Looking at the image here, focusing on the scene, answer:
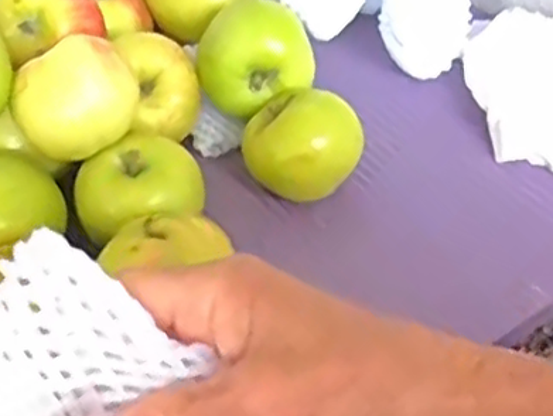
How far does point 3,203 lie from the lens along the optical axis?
397mm

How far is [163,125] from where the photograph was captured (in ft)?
1.51

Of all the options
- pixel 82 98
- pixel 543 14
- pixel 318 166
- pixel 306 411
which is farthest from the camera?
pixel 543 14

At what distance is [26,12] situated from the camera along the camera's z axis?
458 mm

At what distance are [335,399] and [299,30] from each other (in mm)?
284

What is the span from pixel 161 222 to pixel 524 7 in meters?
0.31

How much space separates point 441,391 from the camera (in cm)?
24.1

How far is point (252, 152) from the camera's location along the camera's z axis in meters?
0.44

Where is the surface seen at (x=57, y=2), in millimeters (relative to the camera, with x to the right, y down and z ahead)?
(-118, -111, 460)

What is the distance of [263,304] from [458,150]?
269 mm

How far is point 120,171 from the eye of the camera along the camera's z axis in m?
0.41

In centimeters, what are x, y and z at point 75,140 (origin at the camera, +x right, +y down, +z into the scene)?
(-9.4, -3.1, 39.5)

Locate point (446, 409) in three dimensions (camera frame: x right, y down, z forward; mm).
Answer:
(49, 58, 239)

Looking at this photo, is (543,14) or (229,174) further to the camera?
(543,14)

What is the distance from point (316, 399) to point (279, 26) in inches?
10.90

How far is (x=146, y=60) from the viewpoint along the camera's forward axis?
0.46m

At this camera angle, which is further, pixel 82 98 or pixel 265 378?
pixel 82 98

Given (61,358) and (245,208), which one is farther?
(245,208)

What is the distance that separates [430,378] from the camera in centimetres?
24.3

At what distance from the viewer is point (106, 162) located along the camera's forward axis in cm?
41.3

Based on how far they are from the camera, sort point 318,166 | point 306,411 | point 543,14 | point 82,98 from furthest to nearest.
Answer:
point 543,14
point 318,166
point 82,98
point 306,411

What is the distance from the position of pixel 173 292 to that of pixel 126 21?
0.964 feet

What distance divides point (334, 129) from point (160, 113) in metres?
0.10
